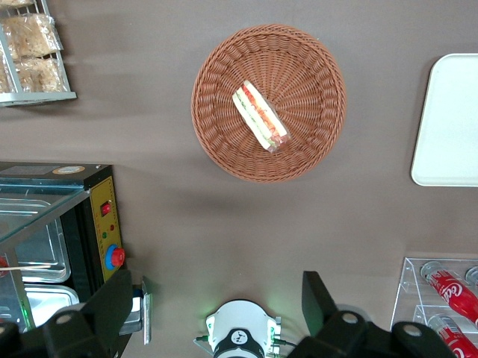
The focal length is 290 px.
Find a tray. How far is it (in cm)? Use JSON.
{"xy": [452, 120], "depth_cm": 58.8}
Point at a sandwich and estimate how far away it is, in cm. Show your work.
Position in the image: (259, 115)
Edges: (247, 124), (271, 108)
Apparent span = √((271 − 247)² + (124 − 108)²) = 29 px
True span ≈ 5.2 cm
Distance = focal length × true span ÷ apparent span = 290 × 5.2 ÷ 29 = 52.0 cm
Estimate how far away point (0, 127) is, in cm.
65.7
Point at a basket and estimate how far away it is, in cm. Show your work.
Position in the image: (225, 67)
Edges: (268, 24), (268, 181)
Apparent span = 181 − 24 = 157 px
True span ≈ 29.0 cm
Distance = focal length × true span ÷ apparent span = 290 × 29.0 ÷ 157 = 53.6 cm
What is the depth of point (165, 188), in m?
0.680
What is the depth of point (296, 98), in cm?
58.4
